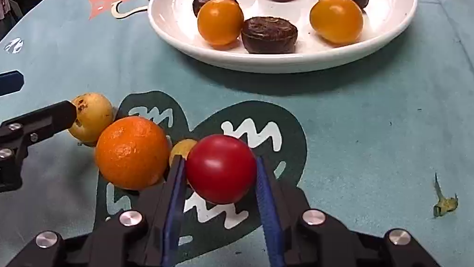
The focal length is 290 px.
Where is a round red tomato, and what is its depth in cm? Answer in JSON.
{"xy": [220, 166], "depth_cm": 11.0}
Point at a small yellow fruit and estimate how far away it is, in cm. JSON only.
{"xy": [92, 107], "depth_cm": 19.1}
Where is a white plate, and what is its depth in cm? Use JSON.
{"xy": [392, 7], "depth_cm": 22.3}
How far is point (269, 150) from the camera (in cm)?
16.9
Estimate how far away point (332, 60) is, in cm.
16.7
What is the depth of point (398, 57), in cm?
19.6
